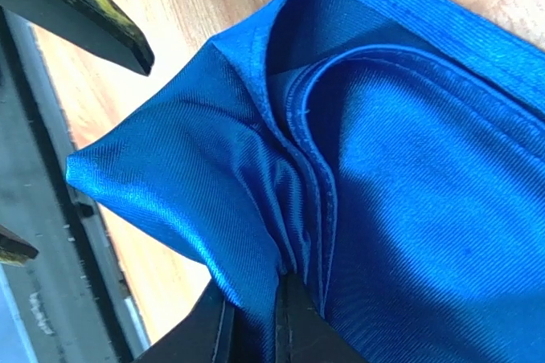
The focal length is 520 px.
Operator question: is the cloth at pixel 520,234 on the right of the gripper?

yes

